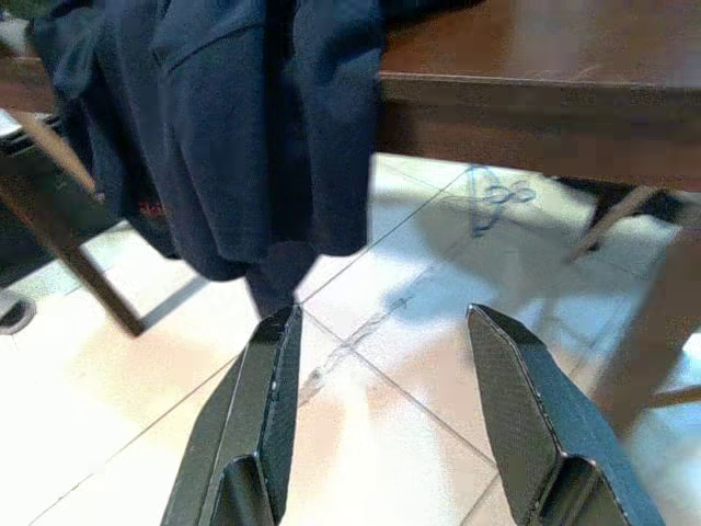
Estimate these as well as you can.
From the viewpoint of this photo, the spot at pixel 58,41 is 372 millimeters away.
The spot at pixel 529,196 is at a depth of 1171 millimeters.
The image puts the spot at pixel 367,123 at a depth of 248 millimeters.
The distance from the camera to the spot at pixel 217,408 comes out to 77 millimeters.
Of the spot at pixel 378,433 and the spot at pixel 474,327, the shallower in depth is the spot at pixel 474,327.
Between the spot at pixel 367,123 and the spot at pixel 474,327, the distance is 167 millimeters.
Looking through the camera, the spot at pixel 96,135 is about 369 millimeters away.
